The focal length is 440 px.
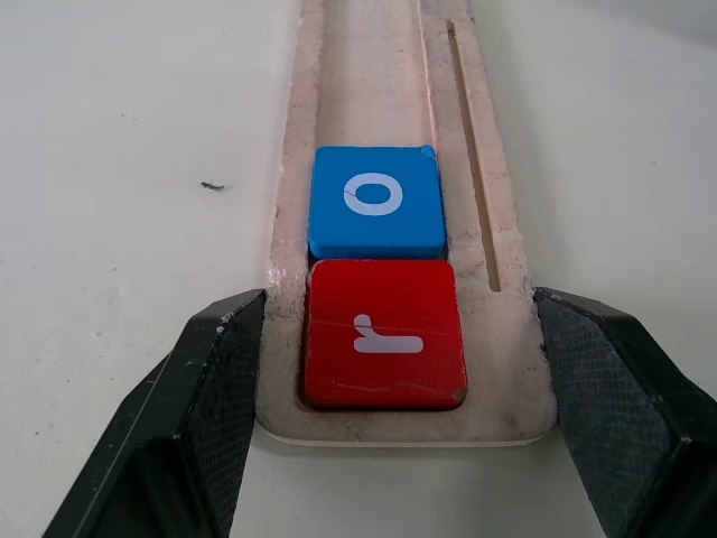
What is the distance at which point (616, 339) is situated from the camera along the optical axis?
7.2 centimetres

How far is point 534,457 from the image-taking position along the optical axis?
0.092 m

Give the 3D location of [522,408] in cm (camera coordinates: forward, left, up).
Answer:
(8.8, -3.3, -2.7)

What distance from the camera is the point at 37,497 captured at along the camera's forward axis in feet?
0.281

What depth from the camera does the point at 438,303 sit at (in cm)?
9.4

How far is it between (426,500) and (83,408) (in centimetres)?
7.5

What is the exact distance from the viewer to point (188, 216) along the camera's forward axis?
0.387ft

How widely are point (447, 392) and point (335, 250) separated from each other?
0.039 meters

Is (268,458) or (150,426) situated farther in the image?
(268,458)

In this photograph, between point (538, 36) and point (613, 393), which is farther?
point (538, 36)

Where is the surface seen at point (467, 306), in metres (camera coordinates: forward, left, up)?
(0.099, -0.024, -0.008)

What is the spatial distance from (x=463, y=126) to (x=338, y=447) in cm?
9.1

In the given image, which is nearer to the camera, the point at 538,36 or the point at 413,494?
the point at 413,494

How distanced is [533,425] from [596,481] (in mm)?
15

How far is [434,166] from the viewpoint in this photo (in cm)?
11.2

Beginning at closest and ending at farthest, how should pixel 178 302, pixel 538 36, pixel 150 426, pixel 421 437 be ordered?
pixel 150 426 → pixel 421 437 → pixel 178 302 → pixel 538 36

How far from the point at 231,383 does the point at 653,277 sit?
0.339 feet

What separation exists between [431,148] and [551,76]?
0.206 feet

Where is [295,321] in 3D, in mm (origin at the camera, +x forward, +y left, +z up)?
(95, 14, -11)

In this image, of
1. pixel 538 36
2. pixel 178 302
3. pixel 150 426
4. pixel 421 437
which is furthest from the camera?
pixel 538 36

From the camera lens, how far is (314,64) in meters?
0.136

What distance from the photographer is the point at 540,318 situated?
9.7 cm

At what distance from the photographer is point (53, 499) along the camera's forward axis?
8.6 cm
